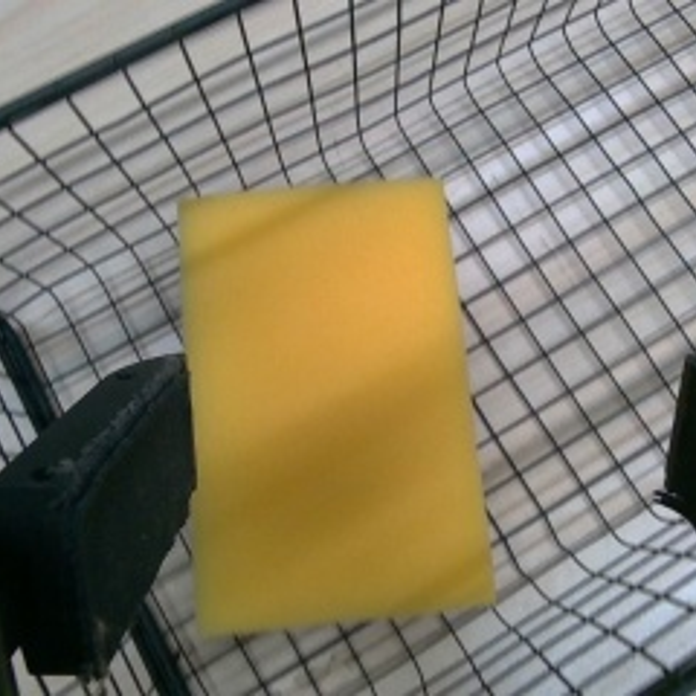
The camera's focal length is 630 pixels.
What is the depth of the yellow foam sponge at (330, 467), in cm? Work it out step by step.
Real size ≈ 10.4 cm
Edges: (301, 190), (347, 619)
Size in pixels = sqrt((347 - 301)^2 + (619 - 190)^2) = 431 px
Depth = focal length * real size / size in pixels = 630 * 10.4 / 431 = 15.2 cm
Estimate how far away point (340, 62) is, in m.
0.21
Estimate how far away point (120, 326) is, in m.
0.19
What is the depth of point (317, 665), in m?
0.17
